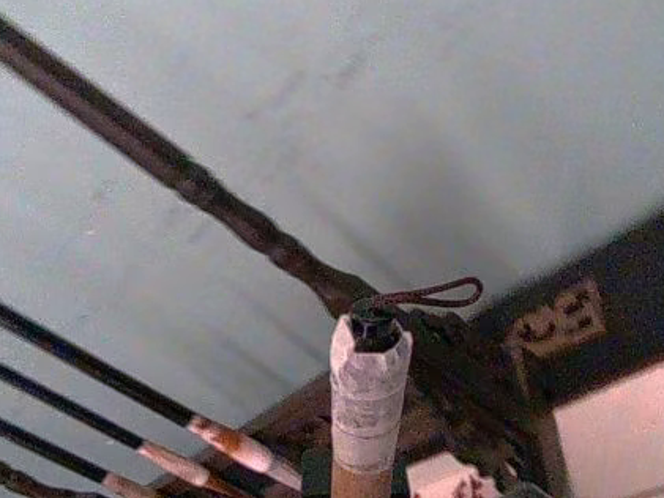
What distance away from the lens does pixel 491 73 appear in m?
0.29

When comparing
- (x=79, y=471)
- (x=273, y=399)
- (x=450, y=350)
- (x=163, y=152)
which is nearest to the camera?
(x=163, y=152)

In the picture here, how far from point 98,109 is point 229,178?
0.16 meters

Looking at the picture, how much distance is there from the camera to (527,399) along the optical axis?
0.947ft

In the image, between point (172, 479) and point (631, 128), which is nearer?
point (631, 128)

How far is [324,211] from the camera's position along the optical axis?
1.171ft

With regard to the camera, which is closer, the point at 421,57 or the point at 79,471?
the point at 421,57

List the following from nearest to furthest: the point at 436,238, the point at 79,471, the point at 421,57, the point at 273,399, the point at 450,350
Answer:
the point at 450,350 → the point at 421,57 → the point at 79,471 → the point at 436,238 → the point at 273,399

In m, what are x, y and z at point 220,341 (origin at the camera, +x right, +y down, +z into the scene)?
(-0.082, 0.067, 0.450)

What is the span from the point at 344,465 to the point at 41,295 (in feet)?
1.21

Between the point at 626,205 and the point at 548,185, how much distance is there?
4.3 cm

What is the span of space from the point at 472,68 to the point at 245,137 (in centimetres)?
12.0

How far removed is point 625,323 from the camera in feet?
0.97

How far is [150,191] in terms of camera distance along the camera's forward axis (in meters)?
0.36

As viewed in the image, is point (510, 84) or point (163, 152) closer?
point (163, 152)

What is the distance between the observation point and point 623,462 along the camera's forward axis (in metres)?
0.25

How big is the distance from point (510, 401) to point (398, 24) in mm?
175

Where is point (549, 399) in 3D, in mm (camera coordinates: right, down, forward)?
(106, 74, 302)

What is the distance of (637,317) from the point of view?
0.29 metres

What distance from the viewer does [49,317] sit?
0.45 metres

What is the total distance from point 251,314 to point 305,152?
142mm

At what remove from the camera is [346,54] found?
292 mm

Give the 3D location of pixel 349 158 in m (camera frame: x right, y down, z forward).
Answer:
(0.009, -0.048, 0.330)
